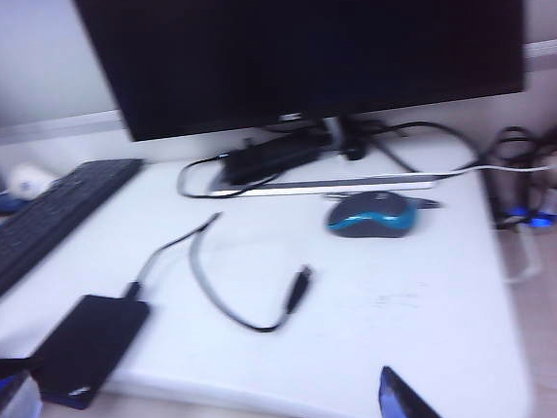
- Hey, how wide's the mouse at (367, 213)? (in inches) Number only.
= 2.0
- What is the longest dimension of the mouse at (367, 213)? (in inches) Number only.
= 3.5
